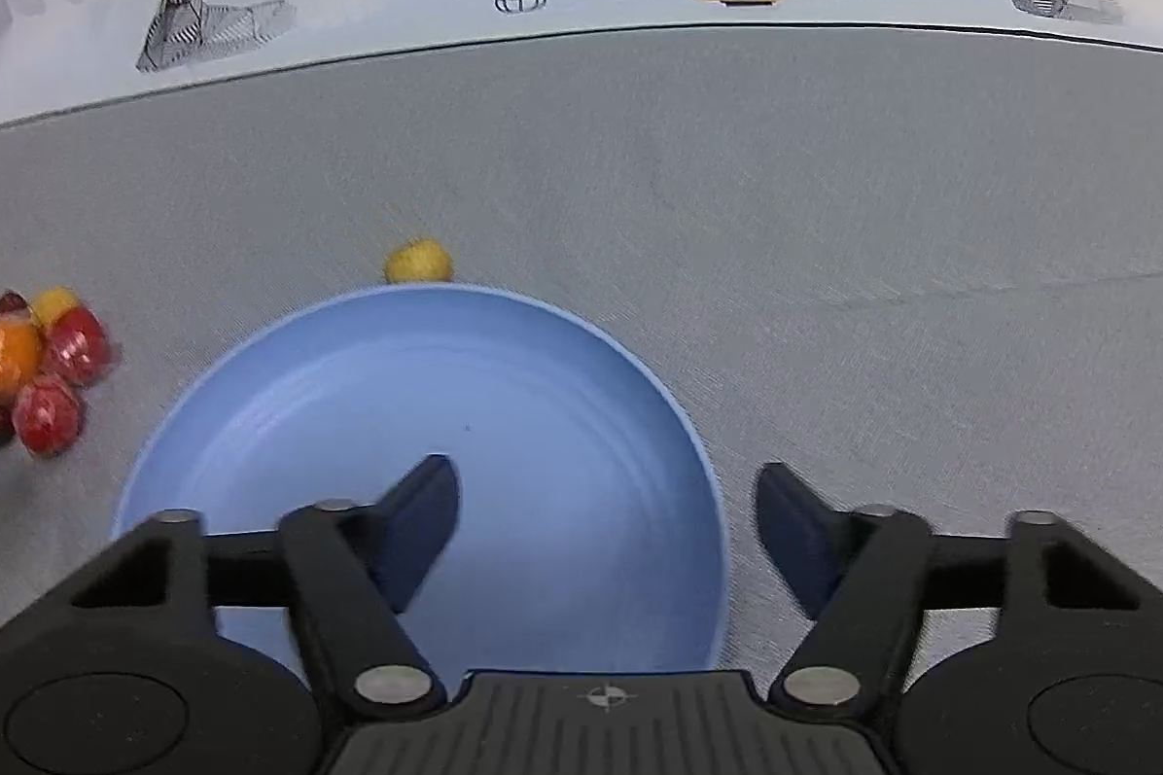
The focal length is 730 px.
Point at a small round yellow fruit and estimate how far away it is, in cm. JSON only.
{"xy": [423, 260], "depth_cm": 28.1}
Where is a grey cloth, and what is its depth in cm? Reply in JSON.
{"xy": [964, 277], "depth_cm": 29.7}
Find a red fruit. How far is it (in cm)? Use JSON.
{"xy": [45, 413], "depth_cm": 23.2}
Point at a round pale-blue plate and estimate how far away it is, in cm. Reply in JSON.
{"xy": [585, 553], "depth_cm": 22.5}
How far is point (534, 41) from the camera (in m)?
0.405
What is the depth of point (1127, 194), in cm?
32.8
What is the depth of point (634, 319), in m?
0.288
